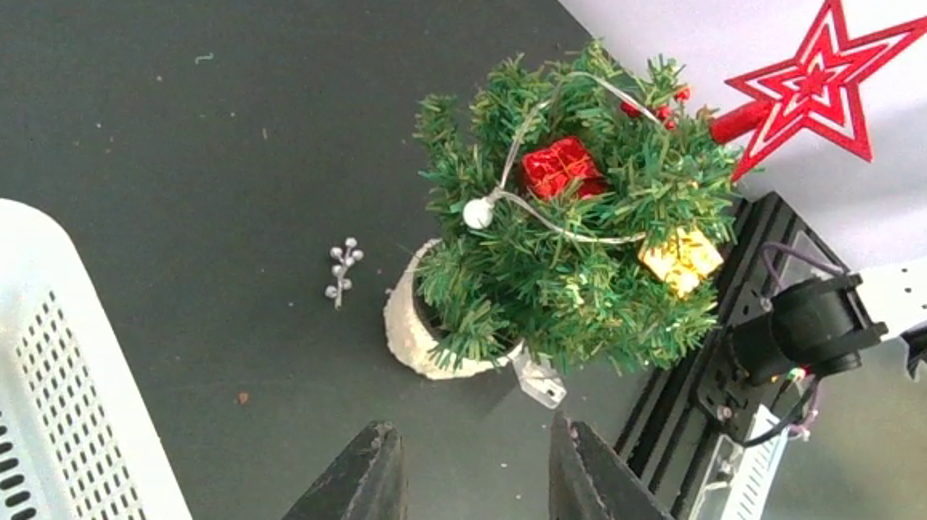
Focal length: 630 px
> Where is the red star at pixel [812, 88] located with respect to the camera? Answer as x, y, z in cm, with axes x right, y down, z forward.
[13.4, -5.9, 25.0]
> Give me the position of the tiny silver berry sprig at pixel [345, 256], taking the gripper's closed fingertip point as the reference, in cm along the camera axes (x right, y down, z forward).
[-10.5, -1.8, 40.2]
